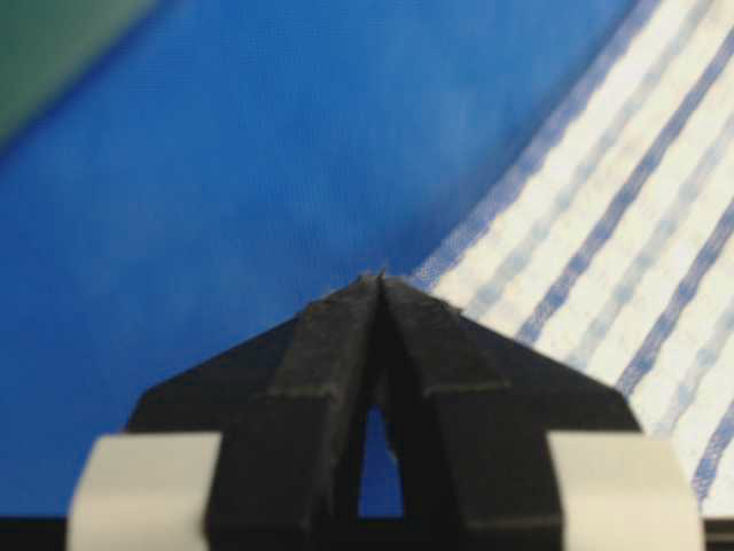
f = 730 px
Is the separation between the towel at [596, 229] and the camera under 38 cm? yes
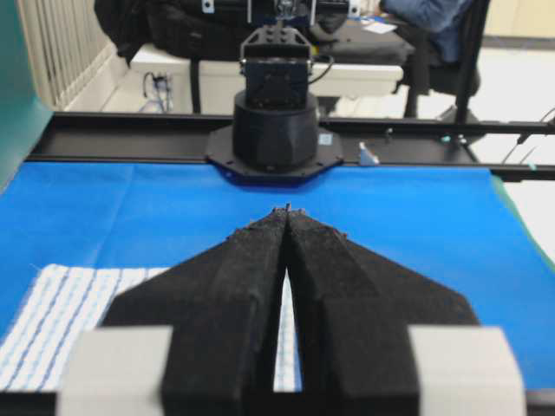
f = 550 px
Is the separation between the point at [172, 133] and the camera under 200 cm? yes
